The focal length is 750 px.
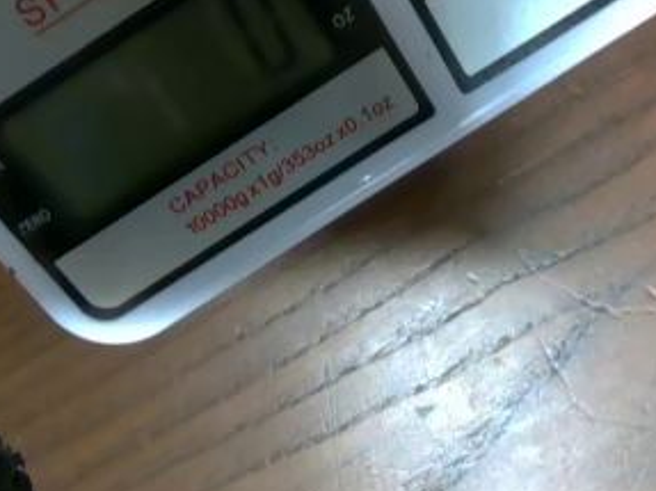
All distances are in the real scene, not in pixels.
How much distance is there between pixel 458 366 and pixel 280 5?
8.0cm

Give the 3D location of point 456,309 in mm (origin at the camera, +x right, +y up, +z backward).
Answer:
(26, -13, -149)

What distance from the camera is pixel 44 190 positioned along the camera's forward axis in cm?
12.1

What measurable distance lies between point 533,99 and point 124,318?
3.33 inches

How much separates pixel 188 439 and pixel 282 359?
2.6 cm

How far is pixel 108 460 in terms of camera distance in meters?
0.155

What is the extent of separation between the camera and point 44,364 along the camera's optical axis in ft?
0.488

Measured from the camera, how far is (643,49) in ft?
0.448

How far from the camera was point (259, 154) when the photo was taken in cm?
12.3

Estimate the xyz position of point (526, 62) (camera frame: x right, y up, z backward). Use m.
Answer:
(0.033, 0.031, -0.122)

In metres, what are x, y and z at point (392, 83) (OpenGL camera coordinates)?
(0.011, 0.027, -0.121)

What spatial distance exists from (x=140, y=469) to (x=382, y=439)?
0.163 ft

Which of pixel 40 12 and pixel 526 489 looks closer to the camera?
pixel 40 12

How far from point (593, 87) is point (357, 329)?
0.216ft

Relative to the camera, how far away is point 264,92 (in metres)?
0.119

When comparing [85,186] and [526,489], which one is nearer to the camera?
[85,186]

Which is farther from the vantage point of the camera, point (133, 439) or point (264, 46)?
point (133, 439)

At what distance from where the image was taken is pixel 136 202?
0.405ft

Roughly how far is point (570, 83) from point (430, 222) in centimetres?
3.8

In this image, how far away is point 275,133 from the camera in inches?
4.79

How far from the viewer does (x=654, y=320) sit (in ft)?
0.495
